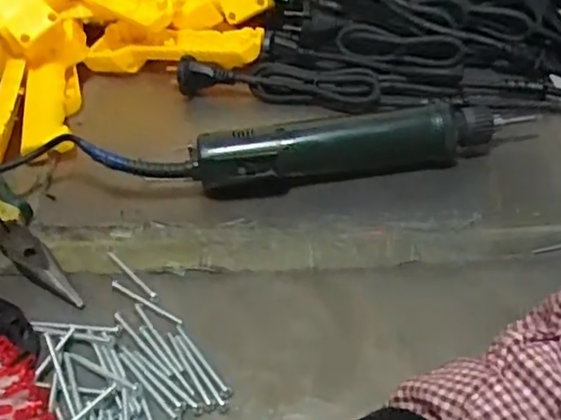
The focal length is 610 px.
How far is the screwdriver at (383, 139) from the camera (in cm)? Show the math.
Edge pixels: (192, 154), (535, 117)
Physical size parallel to the image plane ≈ 25.4 cm
Size in the image = √((535 - 192)² + (154 - 117)²) = 345 px
Depth = focal length · physical size / size in the image = 610 · 25.4 / 345 = 44.9 cm
